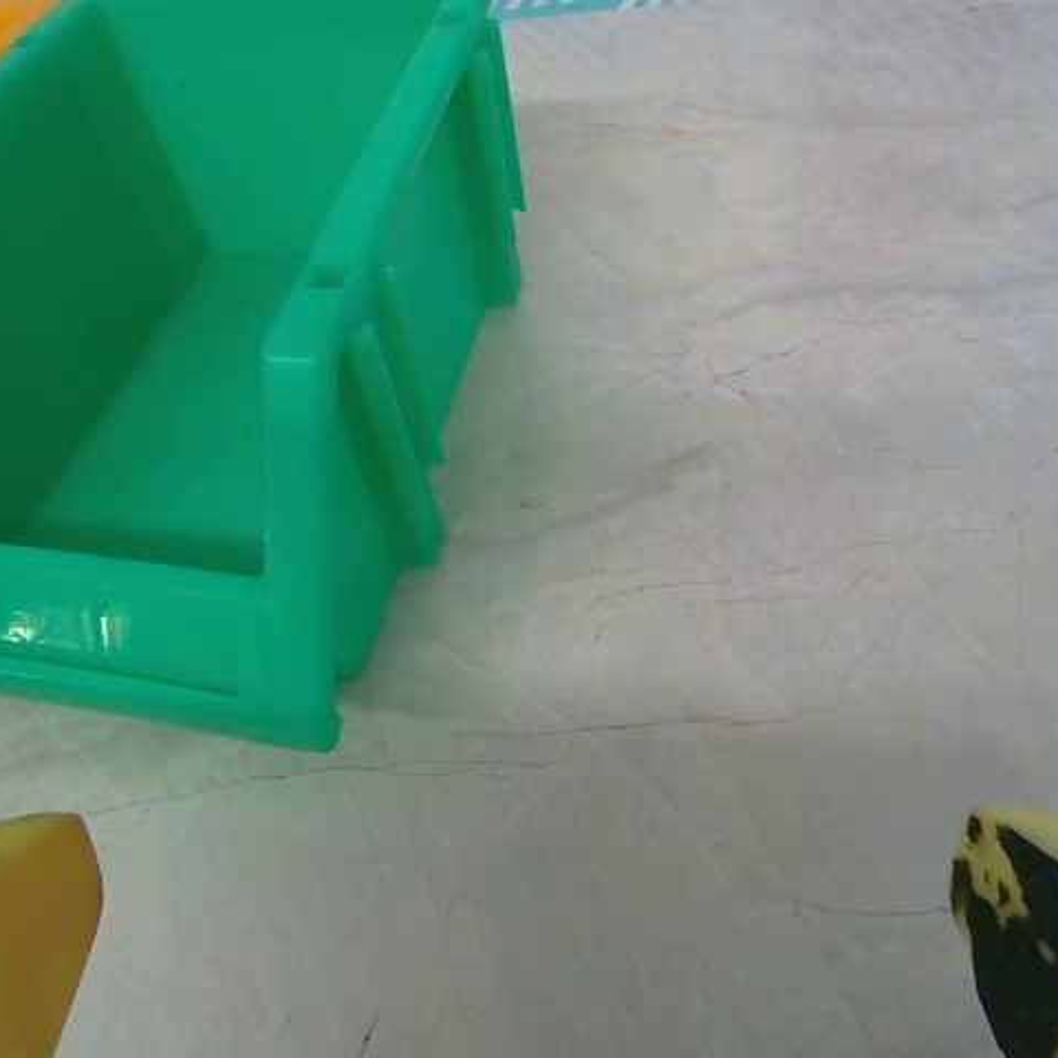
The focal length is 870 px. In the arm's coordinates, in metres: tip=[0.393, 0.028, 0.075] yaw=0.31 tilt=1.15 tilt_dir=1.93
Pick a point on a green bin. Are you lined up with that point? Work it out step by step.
Green bin: at (148, 355)
Going straight down, the gripper lands at: (572, 987)
Offset right in the picture ≈ -0.116 m
Offset up in the picture ≈ 0.170 m
Picture right, in the arm's axes = (cos(yaw), sin(yaw)) = (cos(0.31), sin(0.31)) = (0.952, 0.305)
Picture up, in the arm's axes = (-sin(yaw), cos(yaw)) = (-0.305, 0.952)
Move = offset right * picture right + offset up * picture up = -0.116 * (0.952, 0.305) + 0.170 * (-0.305, 0.952) = (-0.162, 0.126) m
Goal = tip + move = (0.393, 0.028) + (-0.162, 0.126) = (0.231, 0.154) m
Length of the move = sqrt((-0.162)^2 + 0.126^2) = 0.205 m
Lined up (within 0.02 m)? 0.205 >= 0.02, so no
